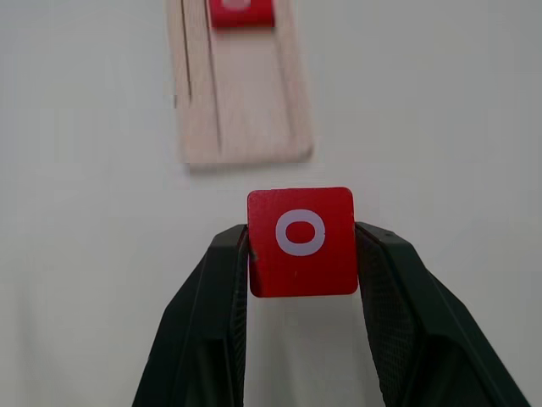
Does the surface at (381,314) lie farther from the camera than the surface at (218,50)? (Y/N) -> N.
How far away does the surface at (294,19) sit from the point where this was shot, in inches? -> 6.4 inches.
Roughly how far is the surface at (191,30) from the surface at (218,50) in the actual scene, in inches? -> 0.6 inches.
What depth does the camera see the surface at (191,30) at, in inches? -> 6.2 inches.
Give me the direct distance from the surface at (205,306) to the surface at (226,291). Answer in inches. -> 0.2 inches.
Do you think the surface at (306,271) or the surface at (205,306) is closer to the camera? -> The surface at (205,306).
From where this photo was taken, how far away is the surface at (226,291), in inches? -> 2.6 inches.
